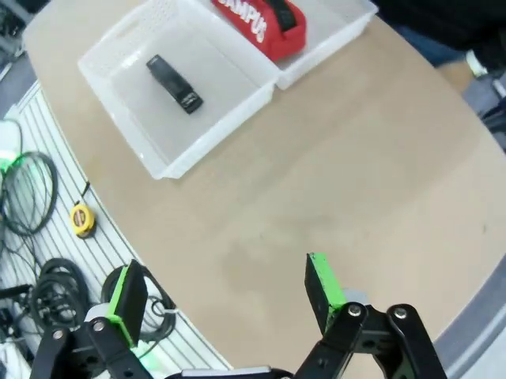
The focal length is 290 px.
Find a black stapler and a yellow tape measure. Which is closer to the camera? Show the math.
Black stapler: pixel (175, 83), depth ≈ 40.2 cm
Yellow tape measure: pixel (81, 220), depth ≈ 55.1 cm
Compare the depths: 40.2 < 55.1
Answer: black stapler
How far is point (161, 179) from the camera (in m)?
0.431
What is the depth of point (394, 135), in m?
0.401
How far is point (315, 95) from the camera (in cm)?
42.0
